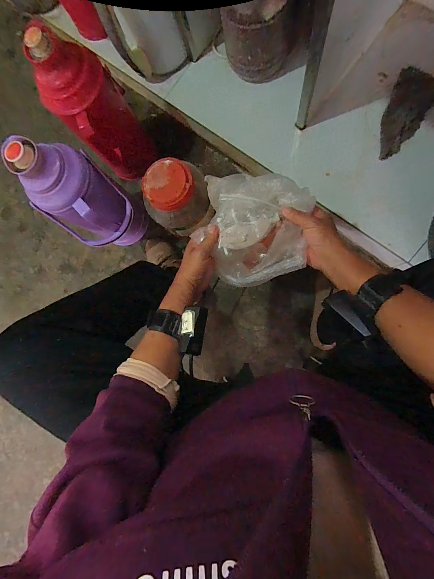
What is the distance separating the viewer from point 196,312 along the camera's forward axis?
14.88 inches

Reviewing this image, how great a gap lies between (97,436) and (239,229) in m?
0.343

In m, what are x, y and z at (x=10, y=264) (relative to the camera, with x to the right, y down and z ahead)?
(-0.705, -0.085, 0.887)

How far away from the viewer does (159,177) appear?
1.915 feet

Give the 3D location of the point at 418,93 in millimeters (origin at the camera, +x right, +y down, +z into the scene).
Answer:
(462, -448, 595)

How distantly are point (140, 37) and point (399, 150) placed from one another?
0.701 meters

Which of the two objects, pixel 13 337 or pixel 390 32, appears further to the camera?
pixel 390 32

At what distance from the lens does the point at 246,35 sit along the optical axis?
0.576 m

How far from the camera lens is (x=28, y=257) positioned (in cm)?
87.9

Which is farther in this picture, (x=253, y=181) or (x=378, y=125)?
(x=378, y=125)

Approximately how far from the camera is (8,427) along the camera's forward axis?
0.837 meters

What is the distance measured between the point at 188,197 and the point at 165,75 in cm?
43.2

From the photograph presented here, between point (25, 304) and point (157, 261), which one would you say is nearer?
point (157, 261)

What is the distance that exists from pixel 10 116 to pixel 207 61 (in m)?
0.770

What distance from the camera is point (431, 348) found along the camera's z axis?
28.0 centimetres

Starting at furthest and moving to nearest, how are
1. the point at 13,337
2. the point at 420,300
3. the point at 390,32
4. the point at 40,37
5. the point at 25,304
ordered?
1. the point at 25,304
2. the point at 390,32
3. the point at 40,37
4. the point at 13,337
5. the point at 420,300

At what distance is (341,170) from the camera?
665 mm

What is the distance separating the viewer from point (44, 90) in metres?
0.521

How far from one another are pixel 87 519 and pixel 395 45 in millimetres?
1017

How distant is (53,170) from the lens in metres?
0.505

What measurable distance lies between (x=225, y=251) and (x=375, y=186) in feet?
1.511

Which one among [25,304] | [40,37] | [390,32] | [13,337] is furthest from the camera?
[25,304]

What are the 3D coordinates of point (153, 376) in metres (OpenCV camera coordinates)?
(-0.085, 0.115, 0.344)
